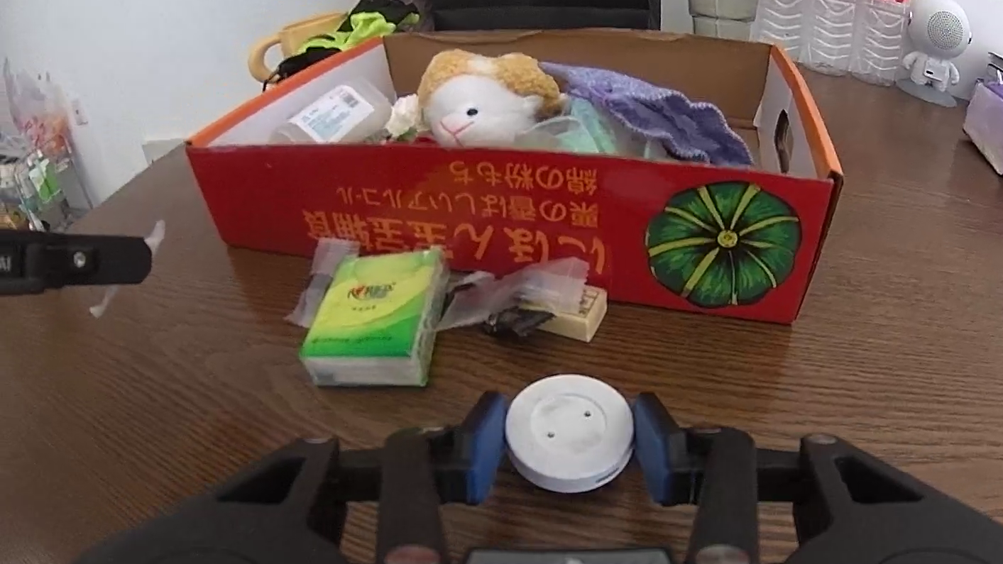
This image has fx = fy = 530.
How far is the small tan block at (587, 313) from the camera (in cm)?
21.2
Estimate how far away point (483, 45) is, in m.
0.391
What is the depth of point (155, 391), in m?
0.187
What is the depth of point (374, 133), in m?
0.306
